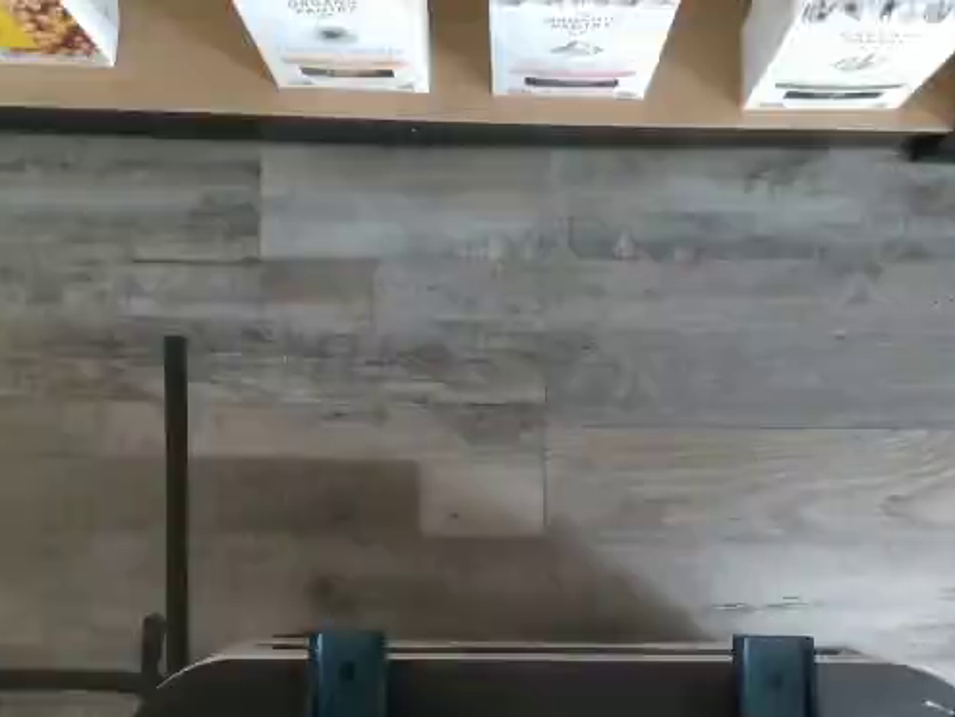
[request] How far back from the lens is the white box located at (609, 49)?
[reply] 81.7 centimeters
